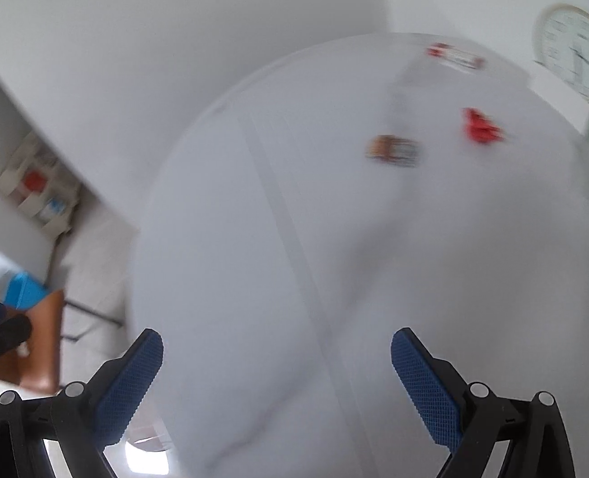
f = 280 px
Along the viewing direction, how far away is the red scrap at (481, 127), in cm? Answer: About 33.8 centimetres
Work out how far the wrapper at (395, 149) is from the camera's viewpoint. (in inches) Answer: About 14.4 inches
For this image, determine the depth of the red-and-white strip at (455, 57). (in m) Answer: About 0.513 metres
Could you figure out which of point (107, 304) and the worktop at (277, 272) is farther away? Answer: Point (107, 304)
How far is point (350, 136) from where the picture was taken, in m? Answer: About 0.423 metres
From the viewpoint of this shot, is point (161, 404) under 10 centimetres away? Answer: No
